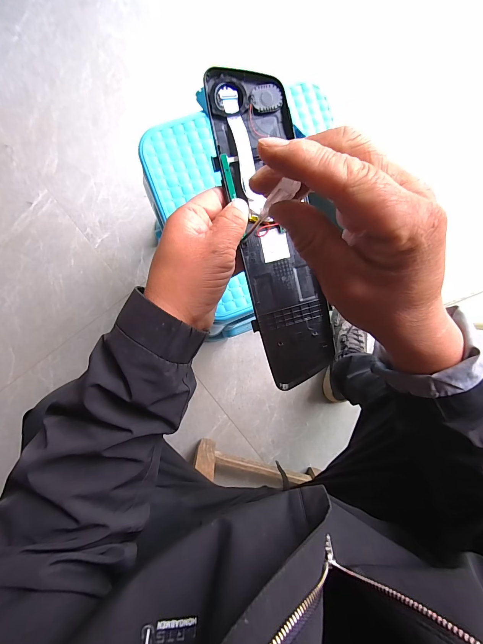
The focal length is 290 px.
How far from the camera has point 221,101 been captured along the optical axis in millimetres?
249

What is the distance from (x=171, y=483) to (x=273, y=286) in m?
0.281

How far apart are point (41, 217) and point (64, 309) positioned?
0.254 meters

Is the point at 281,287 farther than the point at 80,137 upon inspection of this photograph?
No

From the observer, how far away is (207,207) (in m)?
0.251

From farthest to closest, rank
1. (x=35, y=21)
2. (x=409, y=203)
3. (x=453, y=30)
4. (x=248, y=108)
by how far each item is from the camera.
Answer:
(x=453, y=30), (x=35, y=21), (x=248, y=108), (x=409, y=203)

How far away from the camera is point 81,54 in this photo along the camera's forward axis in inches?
29.90

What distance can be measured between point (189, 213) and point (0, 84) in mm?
919

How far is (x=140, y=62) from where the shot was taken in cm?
77.6

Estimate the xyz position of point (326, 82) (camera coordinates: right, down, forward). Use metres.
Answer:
(0.350, -0.992, 1.198)

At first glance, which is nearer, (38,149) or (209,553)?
(209,553)

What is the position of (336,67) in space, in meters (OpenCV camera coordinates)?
(0.384, -1.033, 1.175)

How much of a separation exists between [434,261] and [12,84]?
3.536 feet

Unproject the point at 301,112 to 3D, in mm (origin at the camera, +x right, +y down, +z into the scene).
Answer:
(79, -275, 380)

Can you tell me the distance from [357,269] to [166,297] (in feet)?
0.440

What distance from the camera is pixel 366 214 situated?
0.139 metres

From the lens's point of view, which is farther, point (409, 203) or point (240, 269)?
point (240, 269)

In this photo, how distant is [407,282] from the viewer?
0.153 meters

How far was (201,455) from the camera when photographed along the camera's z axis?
0.746 m

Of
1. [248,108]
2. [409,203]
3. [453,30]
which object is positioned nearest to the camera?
[409,203]

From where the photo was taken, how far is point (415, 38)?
108.6cm

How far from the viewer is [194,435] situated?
2.811ft

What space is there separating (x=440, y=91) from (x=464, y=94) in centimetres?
8.7
